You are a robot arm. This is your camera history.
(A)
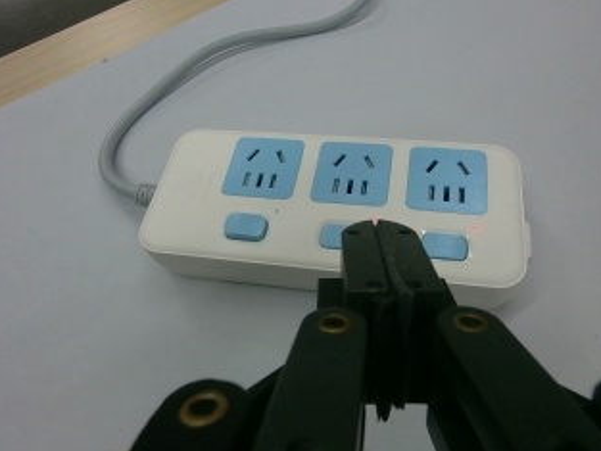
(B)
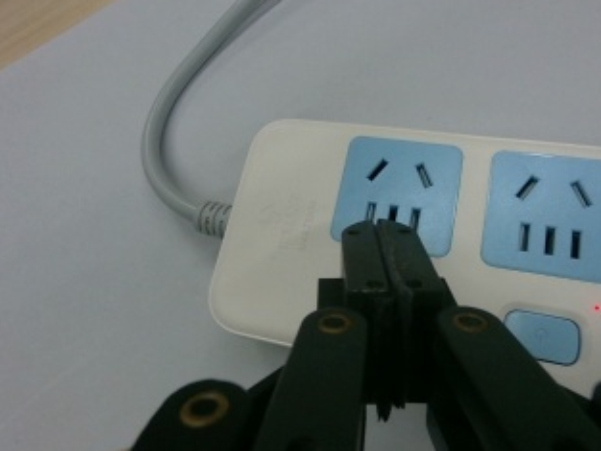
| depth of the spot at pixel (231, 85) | 186 millimeters |
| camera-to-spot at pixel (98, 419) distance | 154 millimeters |
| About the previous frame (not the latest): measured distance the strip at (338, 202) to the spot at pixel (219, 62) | 163 millimeters |
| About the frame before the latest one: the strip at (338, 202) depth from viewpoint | 182 millimeters |
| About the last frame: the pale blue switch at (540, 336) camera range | 98 millimeters |
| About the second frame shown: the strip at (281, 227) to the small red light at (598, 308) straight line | 87 millimeters |
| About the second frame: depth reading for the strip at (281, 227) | 126 millimeters |
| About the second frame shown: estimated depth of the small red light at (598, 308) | 96 millimeters |
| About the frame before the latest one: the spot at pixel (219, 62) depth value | 288 millimeters |
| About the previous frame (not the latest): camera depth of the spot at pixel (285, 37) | 291 millimeters |
